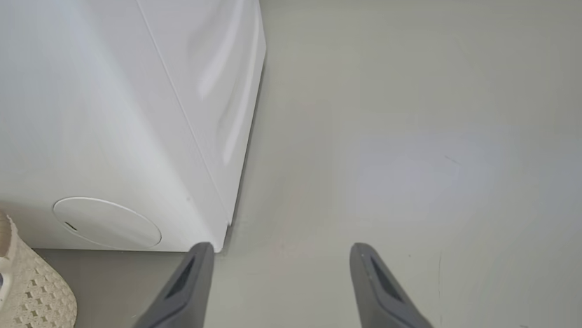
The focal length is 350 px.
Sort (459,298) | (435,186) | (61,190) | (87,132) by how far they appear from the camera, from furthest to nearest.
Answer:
(435,186)
(459,298)
(61,190)
(87,132)

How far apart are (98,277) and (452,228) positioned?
405 millimetres

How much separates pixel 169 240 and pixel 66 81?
7.79 inches

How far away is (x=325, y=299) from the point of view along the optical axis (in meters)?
0.346

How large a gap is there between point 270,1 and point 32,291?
0.711m

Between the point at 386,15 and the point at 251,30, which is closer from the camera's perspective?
the point at 251,30

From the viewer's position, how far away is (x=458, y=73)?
0.563m

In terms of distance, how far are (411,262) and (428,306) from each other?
0.047 metres

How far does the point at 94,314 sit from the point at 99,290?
28 mm

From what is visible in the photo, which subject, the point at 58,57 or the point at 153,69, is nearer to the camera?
the point at 58,57

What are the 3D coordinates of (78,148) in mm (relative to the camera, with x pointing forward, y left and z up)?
(244, 154, 11)

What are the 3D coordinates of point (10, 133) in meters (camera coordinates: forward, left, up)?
(0.237, 0.201, 0.022)

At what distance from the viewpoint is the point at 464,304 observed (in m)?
0.331

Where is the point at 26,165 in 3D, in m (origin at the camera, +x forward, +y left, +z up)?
(0.264, 0.211, 0.000)

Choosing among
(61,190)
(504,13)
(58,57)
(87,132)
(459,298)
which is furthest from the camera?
(504,13)

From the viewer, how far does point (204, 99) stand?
0.323 metres

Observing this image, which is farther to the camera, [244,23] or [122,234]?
[244,23]

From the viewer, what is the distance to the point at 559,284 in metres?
0.335

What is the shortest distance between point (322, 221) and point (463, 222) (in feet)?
0.502

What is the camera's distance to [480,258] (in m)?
0.360

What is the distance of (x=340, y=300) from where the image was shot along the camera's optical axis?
0.344m

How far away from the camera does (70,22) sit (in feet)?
0.560

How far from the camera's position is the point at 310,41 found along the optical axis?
2.192 feet
